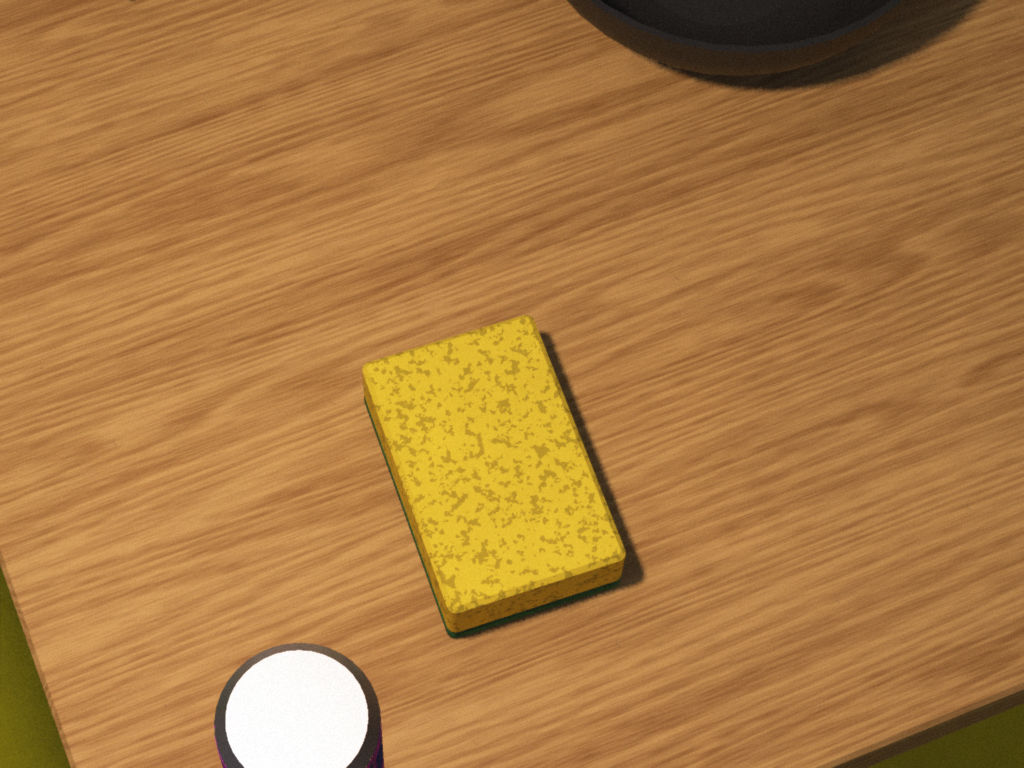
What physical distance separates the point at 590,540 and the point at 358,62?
0.250m

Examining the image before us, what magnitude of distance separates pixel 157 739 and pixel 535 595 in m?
0.151

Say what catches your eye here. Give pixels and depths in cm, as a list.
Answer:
- sponge [492,476]: 90.6 cm

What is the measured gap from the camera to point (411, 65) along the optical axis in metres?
1.019

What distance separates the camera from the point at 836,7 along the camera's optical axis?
1.023 m

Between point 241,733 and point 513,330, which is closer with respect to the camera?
point 241,733

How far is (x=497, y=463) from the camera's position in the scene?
90.8 centimetres

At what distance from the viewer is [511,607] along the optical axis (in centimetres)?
90.0

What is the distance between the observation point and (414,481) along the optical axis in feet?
2.965

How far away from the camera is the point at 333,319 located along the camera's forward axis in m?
0.967

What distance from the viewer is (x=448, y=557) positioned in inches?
35.09

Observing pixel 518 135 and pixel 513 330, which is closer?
pixel 513 330

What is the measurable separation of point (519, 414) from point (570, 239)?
0.332 feet

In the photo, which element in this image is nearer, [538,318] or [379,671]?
[379,671]

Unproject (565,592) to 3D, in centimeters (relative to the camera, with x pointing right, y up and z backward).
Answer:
(2.0, -7.9, -90.6)

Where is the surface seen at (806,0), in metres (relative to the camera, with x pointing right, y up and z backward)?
(0.127, 0.166, -1.032)

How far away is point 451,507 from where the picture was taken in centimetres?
90.0

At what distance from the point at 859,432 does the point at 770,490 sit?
4.5cm
